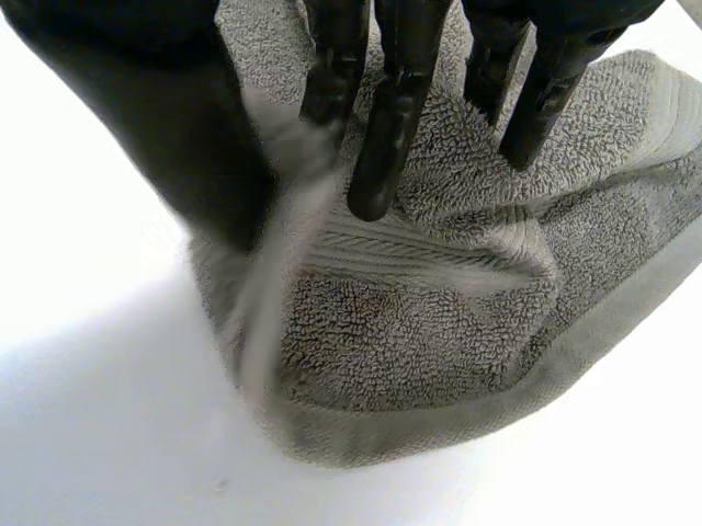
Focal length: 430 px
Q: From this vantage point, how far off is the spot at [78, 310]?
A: about 27.8 centimeters
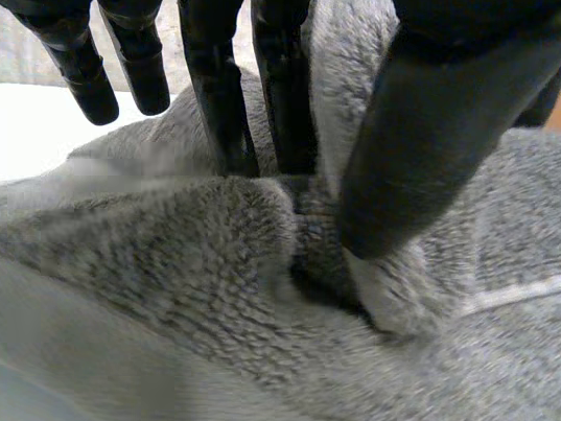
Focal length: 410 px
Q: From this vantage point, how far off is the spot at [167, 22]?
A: about 61.8 centimeters
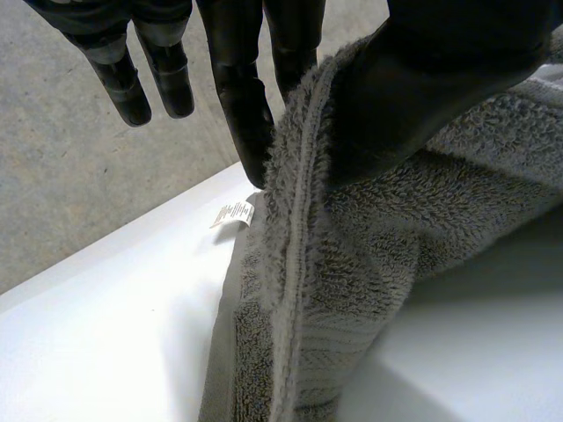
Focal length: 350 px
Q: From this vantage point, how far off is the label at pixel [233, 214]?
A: about 48.5 centimeters
